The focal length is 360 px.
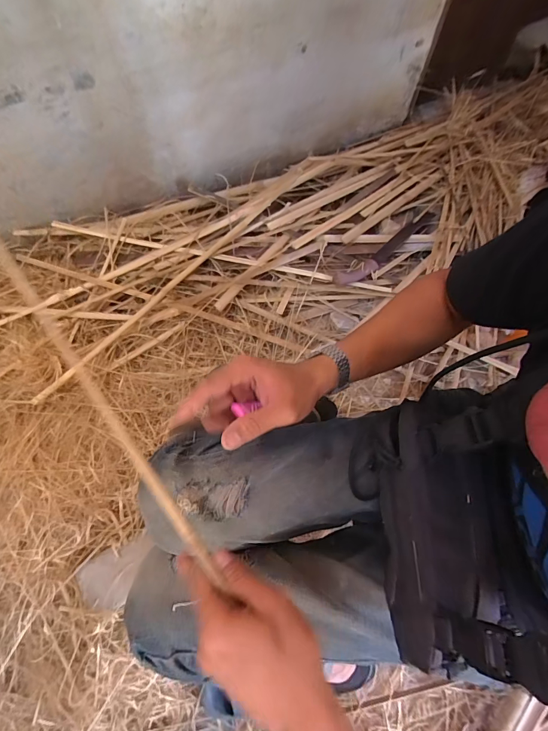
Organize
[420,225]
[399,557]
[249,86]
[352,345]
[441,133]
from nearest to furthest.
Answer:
1. [399,557]
2. [352,345]
3. [249,86]
4. [420,225]
5. [441,133]

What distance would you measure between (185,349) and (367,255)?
555 millimetres

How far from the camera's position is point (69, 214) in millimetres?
934

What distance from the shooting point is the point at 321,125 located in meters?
1.030

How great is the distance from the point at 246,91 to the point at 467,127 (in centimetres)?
74.4

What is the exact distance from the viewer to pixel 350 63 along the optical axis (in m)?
0.911

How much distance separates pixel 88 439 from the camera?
0.776 metres

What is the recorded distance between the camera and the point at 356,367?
441 mm

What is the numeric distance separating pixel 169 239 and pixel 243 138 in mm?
334

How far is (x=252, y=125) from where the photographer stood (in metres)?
0.935

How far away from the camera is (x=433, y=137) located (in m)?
1.136

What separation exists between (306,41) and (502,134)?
72.6 centimetres

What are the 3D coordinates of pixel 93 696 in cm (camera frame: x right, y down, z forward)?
(-30.8, 56.3, 61.5)

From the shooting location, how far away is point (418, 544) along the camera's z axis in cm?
33.9

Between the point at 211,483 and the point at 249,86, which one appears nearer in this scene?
the point at 211,483

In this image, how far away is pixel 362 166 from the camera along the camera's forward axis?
1.069 meters

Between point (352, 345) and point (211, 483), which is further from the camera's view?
point (352, 345)

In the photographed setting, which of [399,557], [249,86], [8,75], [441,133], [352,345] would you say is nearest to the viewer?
[399,557]

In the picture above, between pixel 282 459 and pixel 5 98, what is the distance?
2.848ft

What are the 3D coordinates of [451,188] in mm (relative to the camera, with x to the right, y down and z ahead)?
(532, -530, 1080)

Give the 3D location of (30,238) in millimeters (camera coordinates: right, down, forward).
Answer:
(-625, -326, 927)

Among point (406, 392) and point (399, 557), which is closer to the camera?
point (399, 557)

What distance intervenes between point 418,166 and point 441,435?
1.059 meters
